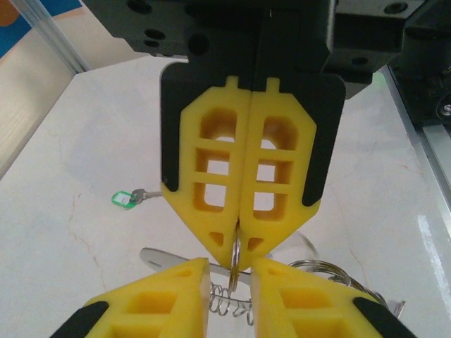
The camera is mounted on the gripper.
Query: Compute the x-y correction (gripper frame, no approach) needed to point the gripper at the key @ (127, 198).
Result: left 14.8 centimetres, down 14.3 centimetres
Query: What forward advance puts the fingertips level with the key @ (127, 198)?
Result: 27.5 centimetres
